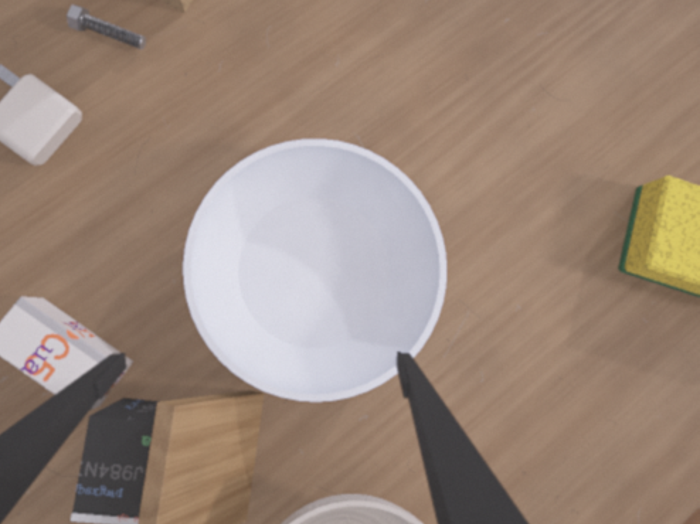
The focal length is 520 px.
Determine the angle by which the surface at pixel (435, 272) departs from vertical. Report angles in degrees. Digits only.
24

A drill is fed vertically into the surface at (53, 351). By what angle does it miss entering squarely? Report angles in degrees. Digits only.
0

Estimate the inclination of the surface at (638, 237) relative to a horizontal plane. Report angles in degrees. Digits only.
89

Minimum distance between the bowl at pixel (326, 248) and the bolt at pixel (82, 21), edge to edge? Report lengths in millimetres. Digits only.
101

